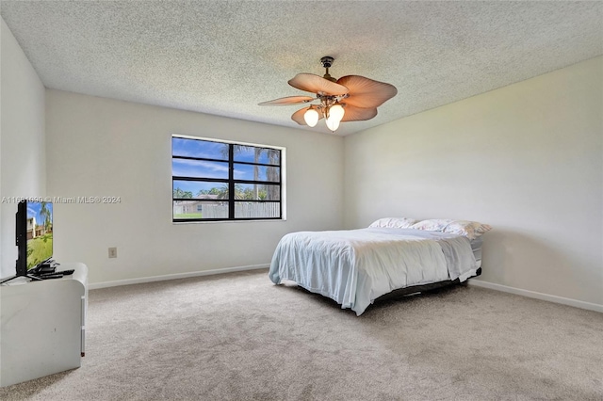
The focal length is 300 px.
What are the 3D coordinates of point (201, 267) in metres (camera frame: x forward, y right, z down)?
(4.23, -1.42, 0.96)

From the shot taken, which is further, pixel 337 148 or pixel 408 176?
pixel 337 148

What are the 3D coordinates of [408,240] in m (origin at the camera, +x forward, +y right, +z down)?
(3.04, 1.09, 0.41)

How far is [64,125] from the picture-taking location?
11.2ft

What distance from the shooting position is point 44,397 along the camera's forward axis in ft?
5.06

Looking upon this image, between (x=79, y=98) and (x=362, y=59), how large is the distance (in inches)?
129

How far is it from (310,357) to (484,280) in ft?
8.94

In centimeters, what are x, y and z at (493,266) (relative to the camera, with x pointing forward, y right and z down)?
(352, 226, 78)

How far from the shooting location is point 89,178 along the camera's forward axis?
11.6 feet

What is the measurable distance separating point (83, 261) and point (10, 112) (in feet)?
6.20

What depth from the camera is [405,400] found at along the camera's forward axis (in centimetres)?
150

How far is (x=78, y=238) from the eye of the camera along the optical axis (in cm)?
349

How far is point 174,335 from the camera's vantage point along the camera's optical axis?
2.26 m

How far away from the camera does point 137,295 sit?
327cm

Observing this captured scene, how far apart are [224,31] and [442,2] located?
5.07 feet

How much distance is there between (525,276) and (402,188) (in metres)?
1.90

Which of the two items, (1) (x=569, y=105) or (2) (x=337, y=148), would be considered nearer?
(1) (x=569, y=105)

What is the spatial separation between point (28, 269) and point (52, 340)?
466mm

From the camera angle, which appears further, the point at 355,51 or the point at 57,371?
the point at 355,51

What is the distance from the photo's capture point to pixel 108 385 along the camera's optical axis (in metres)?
1.64

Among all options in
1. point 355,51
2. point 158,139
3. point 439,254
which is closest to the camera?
point 355,51

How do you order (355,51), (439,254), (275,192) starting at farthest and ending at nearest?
(275,192), (439,254), (355,51)

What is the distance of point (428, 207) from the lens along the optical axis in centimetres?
423
